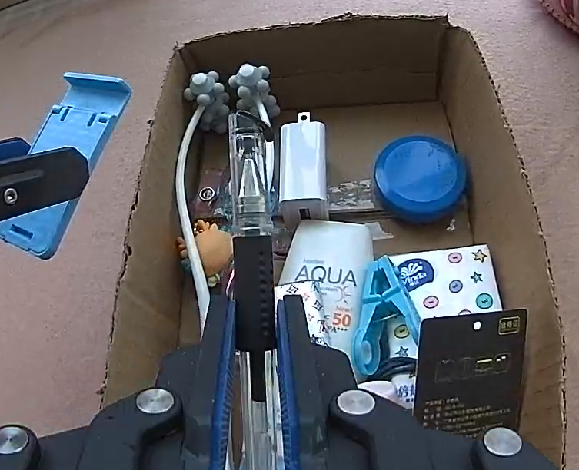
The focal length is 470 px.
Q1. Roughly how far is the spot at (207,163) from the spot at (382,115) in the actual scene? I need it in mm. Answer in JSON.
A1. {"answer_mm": 112}

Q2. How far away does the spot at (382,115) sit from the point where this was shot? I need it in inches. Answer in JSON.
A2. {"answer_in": 11.2}

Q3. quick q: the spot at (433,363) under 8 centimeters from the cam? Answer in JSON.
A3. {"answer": false}

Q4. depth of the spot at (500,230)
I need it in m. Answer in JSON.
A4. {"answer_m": 0.210}

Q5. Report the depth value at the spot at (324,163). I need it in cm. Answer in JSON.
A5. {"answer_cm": 23.3}

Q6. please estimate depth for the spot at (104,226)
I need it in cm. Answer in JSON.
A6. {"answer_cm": 27.9}

